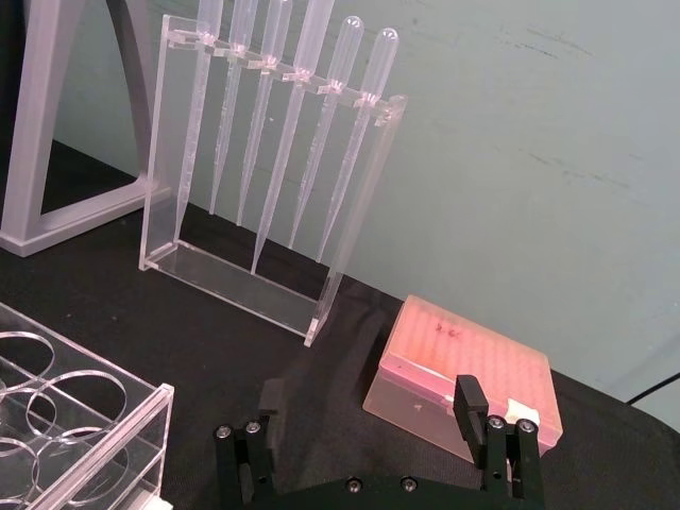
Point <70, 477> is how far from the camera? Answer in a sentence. The range from the camera to point <70, 477> is 114 millimetres.
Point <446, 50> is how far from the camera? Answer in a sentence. The range from the camera to point <446, 50> is 590 millimetres.
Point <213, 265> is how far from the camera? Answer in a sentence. The range from the camera to point <213, 265> is 373 millimetres.
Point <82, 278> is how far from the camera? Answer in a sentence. The range from the camera to point <82, 278> is 322 millimetres.
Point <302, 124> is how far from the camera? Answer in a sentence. The range from the camera to point <302, 124> is 706 millimetres.
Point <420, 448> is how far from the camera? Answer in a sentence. The range from the camera to point <420, 448> is 282 millimetres.
